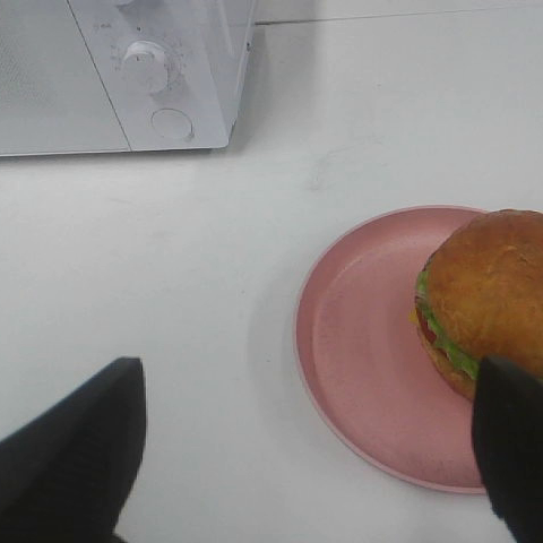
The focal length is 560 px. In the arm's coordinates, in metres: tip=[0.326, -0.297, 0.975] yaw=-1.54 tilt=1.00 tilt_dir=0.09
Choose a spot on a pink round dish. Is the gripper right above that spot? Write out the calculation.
Pink round dish: pixel (361, 351)
Going straight down, the gripper lands: below the image
Gap right in the image ~ 0.021 m
Gap up in the image ~ 0.126 m
Image right, in the arm's axes = (cos(yaw), sin(yaw)) = (cos(-1.54), sin(-1.54)) = (0.031, -1.000)
Image up, in the arm's axes = (-sin(yaw), cos(yaw)) = (1.000, 0.031)
Move = gap right * image right + gap up * image up = 0.021 * (0.031, -1.000) + 0.126 * (1.000, 0.031) = (0.127, -0.017) m
New position = tip + move = (0.326, -0.297) + (0.127, -0.017) = (0.453, -0.314) m
Distance to move = sqrt(0.127**2 + (-0.017)**2) = 0.128 m
Lined up (within 0.02 m)? 0.128 >= 0.02, so no
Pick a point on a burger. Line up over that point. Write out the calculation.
Burger: pixel (518, 296)
Going straight down, the gripper lands: below the image
Gap right in the image ~ 0.103 m
Gap up in the image ~ 0.111 m
Image right, in the arm's axes = (cos(yaw), sin(yaw)) = (cos(-1.54), sin(-1.54)) = (0.031, -1.000)
Image up, in the arm's axes = (-sin(yaw), cos(yaw)) = (1.000, 0.031)
Move = gap right * image right + gap up * image up = 0.103 * (0.031, -1.000) + 0.111 * (1.000, 0.031) = (0.114, -0.100) m
New position = tip + move = (0.326, -0.297) + (0.114, -0.100) = (0.440, -0.397) m
Distance to move = sqrt(0.114**2 + (-0.100)**2) = 0.152 m
Lined up before the move (within 0.02 m)? 0.152 >= 0.02, so no
